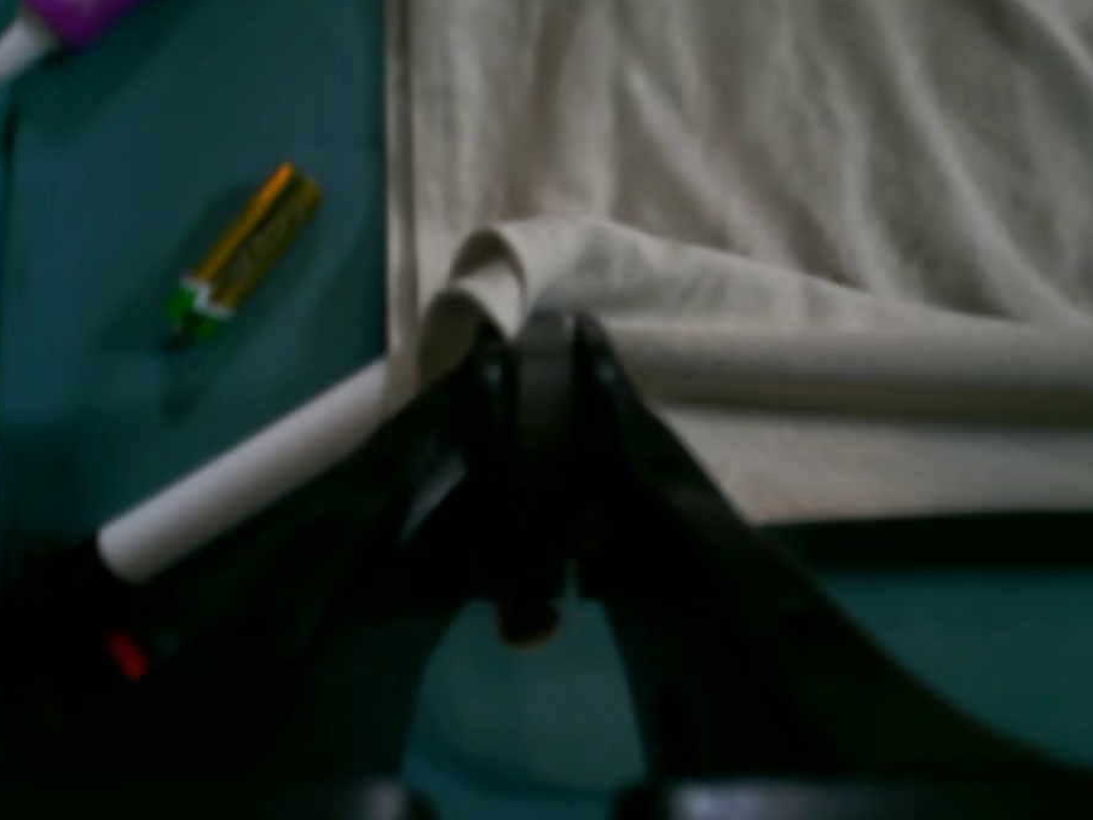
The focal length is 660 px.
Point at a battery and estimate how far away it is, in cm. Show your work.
Position in the image: (244, 252)
Opposite edges: (175, 335), (310, 178)
Size in the image = √((310 − 175)² + (335 − 178)²) = 207 px
Real size ≈ 5.3 cm
Distance = focal length × real size / size in the image = 660 × 5.3 / 207 = 16.9 cm
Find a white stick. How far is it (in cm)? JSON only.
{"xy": [236, 486], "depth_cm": 16.3}
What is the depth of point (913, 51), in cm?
19.6
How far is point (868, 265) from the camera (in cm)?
19.4
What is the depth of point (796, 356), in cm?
15.6
